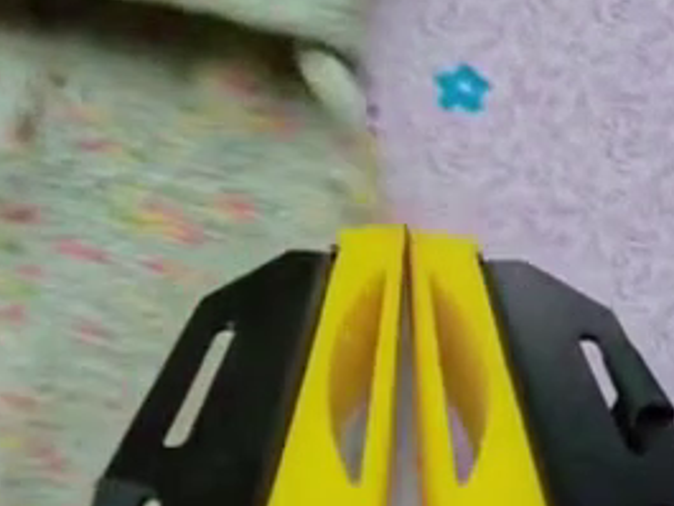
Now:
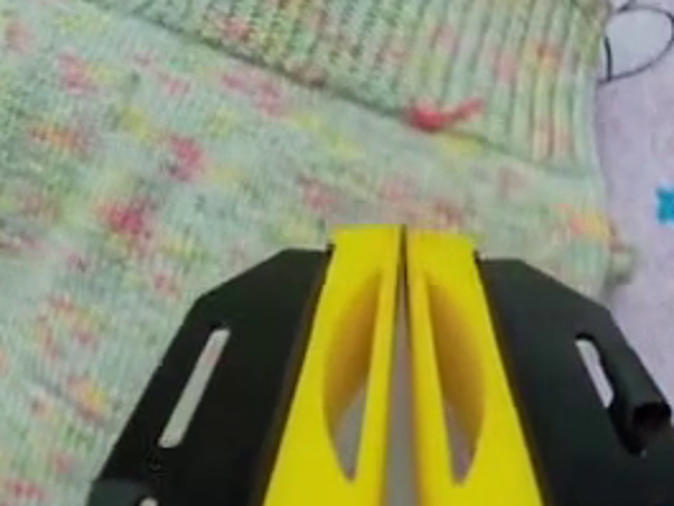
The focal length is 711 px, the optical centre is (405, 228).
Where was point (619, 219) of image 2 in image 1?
[389, 118]
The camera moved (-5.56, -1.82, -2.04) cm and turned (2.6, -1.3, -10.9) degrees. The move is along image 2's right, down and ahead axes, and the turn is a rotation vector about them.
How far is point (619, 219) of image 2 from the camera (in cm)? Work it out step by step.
Same point in image 1: (389, 118)
Lens distortion: small
With the camera's turn undone = (389, 118) rotated by (-2.6, 1.3, 10.9) degrees = (423, 151)
Disparity in x = 423 - 619 = -196 px
Pixels from centre = 423 - 405 = 18 px
Depth = (focal length * move right - pixels from centre * move ahead) / disparity = (711 * (-5.56) - 18 * (-2.04)) / (-196) = (-3953.16 - (-36.72)) / (-196) = -3916.44 / (-196) = 20.0 cm
